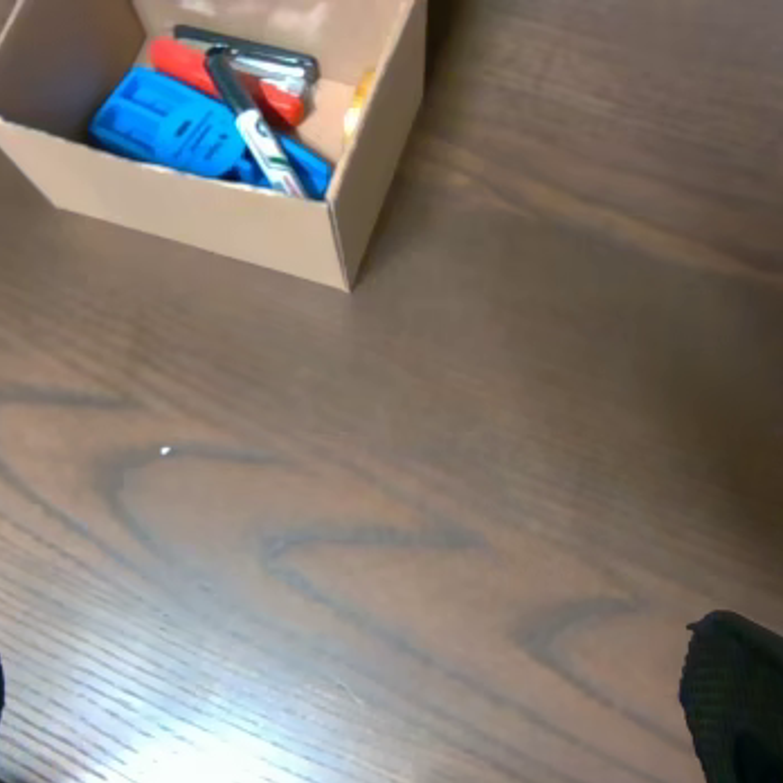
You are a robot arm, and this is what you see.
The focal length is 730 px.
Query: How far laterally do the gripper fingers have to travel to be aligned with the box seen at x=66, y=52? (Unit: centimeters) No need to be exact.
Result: Left: 15 centimetres.
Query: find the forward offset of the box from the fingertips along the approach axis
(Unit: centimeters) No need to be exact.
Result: 38 centimetres.
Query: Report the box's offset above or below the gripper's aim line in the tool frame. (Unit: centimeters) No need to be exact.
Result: Up: 8 centimetres.
